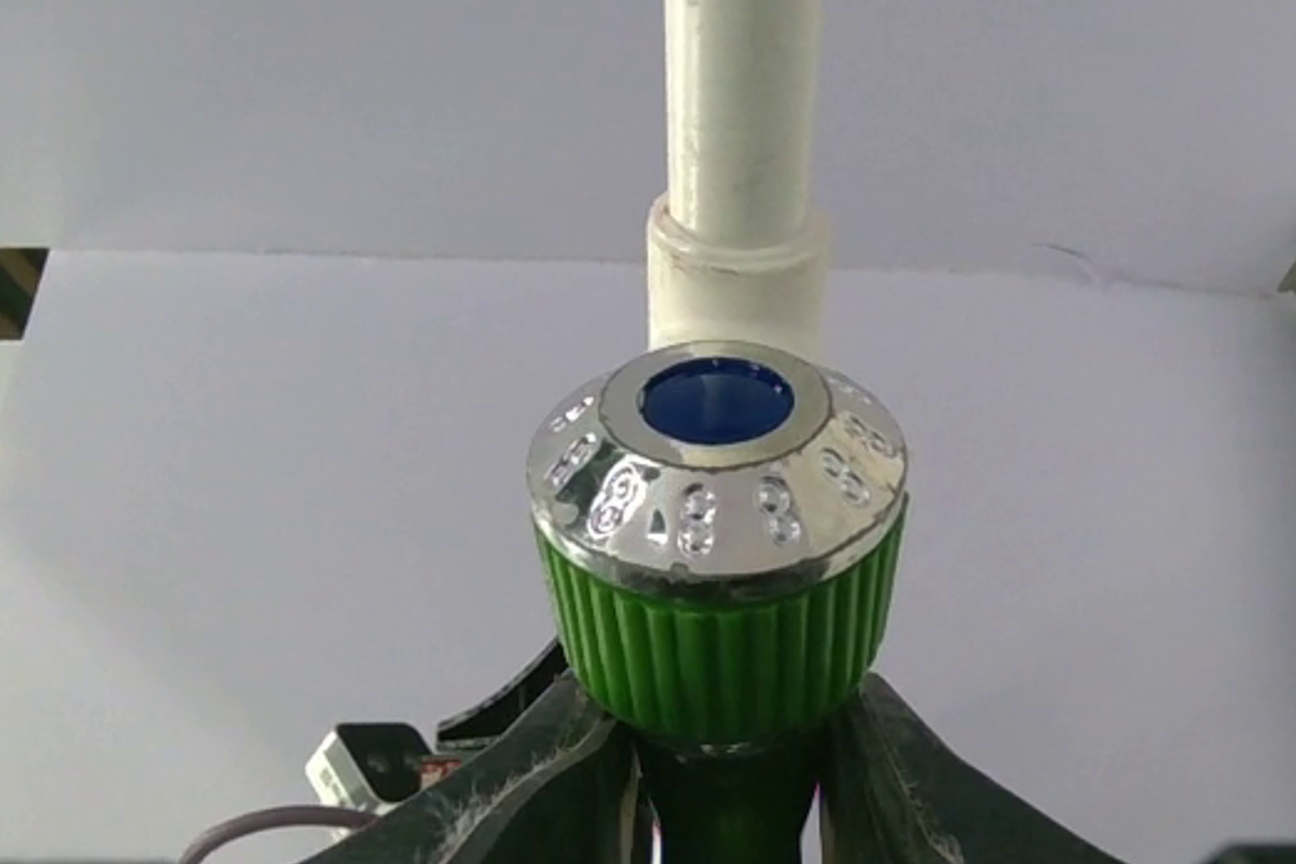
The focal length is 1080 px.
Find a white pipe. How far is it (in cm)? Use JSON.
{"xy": [733, 222], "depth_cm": 18.2}
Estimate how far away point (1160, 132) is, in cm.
67.4
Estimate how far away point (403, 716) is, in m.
0.678
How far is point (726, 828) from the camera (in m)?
0.118
